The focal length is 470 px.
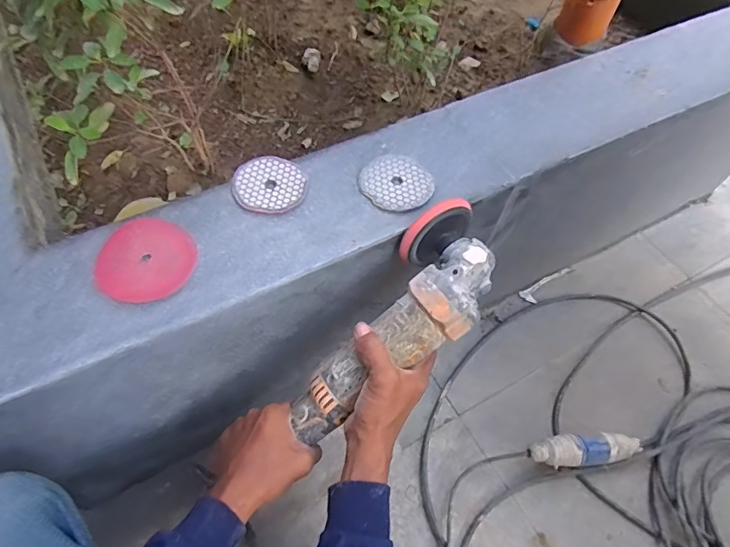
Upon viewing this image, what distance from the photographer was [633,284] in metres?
0.98

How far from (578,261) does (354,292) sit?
634mm

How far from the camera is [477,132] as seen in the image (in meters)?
0.60

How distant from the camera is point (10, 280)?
43.9 cm

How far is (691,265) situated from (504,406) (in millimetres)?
543

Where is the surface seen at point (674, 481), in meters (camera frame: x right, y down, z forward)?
(0.490, 0.330, 0.766)

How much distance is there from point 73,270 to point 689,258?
1133mm

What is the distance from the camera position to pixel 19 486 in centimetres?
36.8

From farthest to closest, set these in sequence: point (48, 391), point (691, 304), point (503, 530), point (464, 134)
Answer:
point (691, 304) > point (503, 530) > point (464, 134) > point (48, 391)

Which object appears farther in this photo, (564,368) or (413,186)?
(564,368)

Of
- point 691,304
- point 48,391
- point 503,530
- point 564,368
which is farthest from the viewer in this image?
point 691,304

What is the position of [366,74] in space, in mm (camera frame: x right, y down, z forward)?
(2, -340, 795)

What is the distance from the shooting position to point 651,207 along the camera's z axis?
997 millimetres

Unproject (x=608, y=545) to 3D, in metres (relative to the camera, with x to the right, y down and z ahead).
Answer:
(0.366, 0.411, 0.723)

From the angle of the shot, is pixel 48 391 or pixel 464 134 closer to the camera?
pixel 48 391

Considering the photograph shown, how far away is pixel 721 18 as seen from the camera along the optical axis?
0.77 m

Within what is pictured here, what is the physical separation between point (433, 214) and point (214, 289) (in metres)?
0.24

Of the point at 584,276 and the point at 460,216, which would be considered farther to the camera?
the point at 584,276

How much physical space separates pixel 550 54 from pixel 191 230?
2.279ft

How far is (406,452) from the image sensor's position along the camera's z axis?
0.78 meters

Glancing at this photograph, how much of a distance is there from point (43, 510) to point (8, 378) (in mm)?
115

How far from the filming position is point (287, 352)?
611 mm

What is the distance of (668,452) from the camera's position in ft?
2.59
